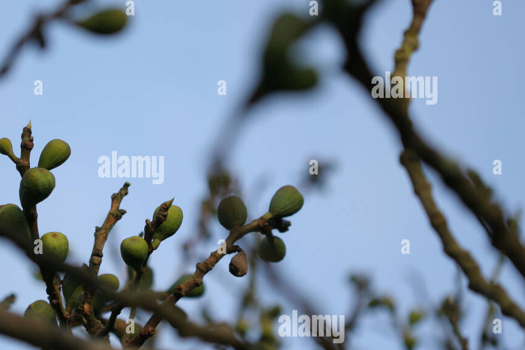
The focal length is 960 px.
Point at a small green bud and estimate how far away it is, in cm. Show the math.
Pixel: (104, 22)
Endpoints: (78, 25), (125, 18)
Size in the image = √((125 − 78)² + (25 − 18)²) = 48 px
Physical size ≈ 3.1 cm
Depth = focal length × physical size ÷ size in the image = 960 × 3.1 ÷ 48 = 62.0 cm
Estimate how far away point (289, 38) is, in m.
0.423
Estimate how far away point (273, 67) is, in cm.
42.7
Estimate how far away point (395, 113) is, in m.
0.568
